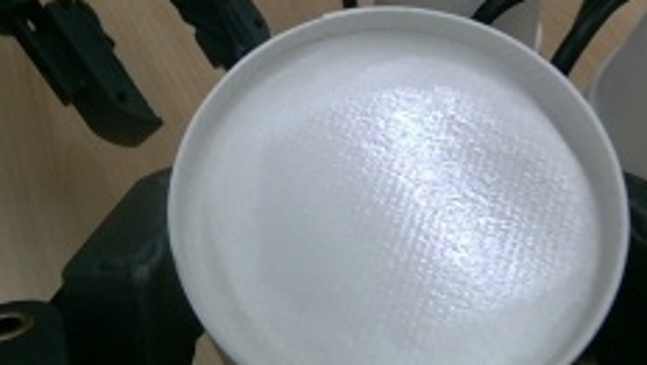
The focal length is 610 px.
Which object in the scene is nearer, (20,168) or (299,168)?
(299,168)

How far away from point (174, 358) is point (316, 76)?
0.04 meters

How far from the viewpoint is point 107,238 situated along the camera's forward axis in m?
0.07

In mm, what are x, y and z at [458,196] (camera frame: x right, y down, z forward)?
(17, 2, 77)

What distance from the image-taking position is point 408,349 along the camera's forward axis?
0.225ft

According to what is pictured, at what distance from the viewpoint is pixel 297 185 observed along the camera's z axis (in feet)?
0.26

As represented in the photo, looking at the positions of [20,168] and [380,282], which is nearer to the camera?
[380,282]

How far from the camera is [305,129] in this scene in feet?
0.27

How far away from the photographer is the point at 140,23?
14.50 inches

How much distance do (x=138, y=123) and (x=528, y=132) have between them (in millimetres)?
115

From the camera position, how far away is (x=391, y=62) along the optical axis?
0.09 meters

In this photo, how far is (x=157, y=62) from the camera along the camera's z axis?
0.35 metres

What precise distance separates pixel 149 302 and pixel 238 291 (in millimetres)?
10

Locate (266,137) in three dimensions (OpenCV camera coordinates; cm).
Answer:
(-0.8, -0.6, 8.2)

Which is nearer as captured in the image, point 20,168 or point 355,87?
point 355,87

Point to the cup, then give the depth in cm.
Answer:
(402,243), 7.4 cm

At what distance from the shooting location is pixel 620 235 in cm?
7.0
